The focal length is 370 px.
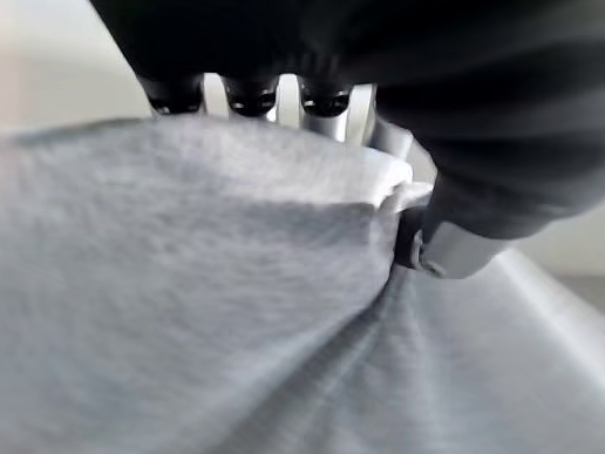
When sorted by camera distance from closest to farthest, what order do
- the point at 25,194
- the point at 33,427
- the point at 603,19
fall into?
the point at 603,19 < the point at 33,427 < the point at 25,194

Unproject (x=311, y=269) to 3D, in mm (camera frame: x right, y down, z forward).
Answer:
(2, 11, 95)

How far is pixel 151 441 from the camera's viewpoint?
0.264ft

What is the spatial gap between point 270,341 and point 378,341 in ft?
0.11

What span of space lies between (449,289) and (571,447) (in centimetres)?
6.2

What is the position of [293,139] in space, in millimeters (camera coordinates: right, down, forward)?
(-2, -25, 109)

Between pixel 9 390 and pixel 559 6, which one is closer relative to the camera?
pixel 559 6

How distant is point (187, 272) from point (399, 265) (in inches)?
2.32

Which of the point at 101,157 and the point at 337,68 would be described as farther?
the point at 101,157

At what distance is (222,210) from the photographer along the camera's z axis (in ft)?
0.33

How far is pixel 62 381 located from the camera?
0.08 metres

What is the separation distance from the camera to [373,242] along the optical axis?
0.315ft

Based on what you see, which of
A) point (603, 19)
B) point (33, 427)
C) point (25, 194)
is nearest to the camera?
point (603, 19)

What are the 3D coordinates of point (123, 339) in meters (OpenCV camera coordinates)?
(-0.041, 0.026, 0.084)

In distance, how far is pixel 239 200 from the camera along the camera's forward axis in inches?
3.98

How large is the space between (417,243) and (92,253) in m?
0.08

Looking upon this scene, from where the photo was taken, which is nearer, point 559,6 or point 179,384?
point 559,6

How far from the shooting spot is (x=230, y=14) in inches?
2.26

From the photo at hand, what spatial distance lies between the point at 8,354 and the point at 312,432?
2.93 inches

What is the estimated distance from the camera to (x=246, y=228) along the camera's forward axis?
0.10 meters

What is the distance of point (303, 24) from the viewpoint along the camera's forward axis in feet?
0.17

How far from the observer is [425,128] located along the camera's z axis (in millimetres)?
56
